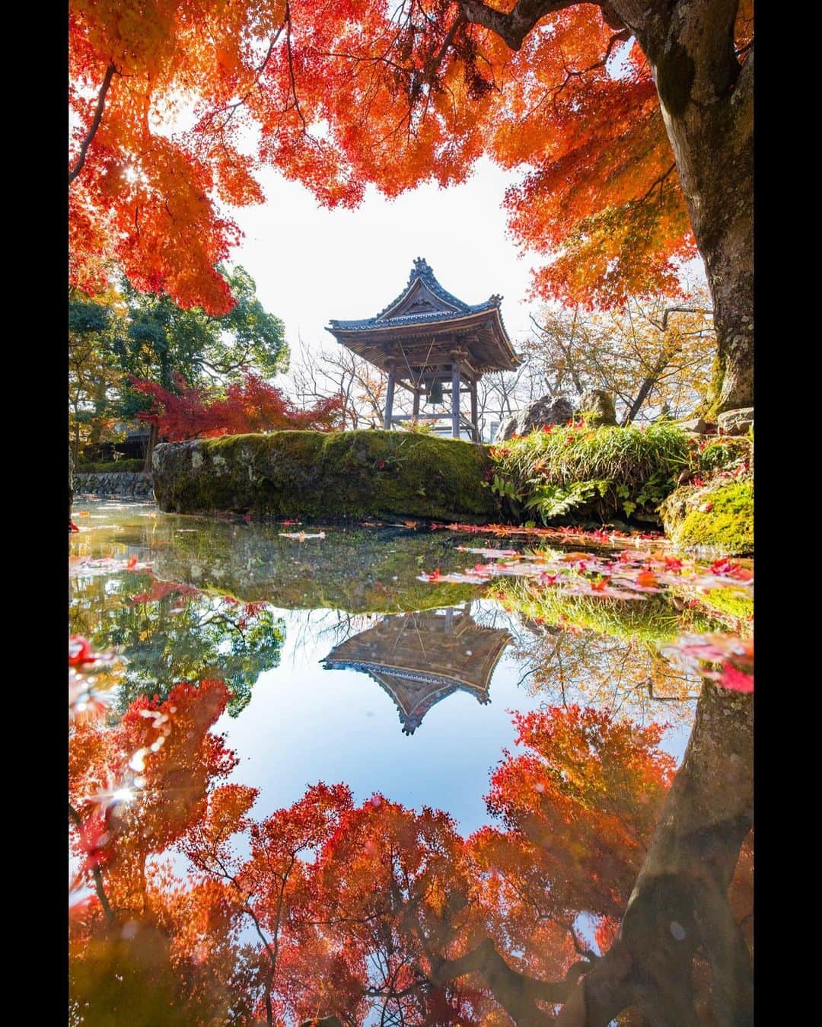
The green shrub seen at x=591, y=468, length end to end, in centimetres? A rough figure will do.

It measures roughly 193 cm.

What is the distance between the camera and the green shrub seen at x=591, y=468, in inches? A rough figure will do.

It's 192 in away.

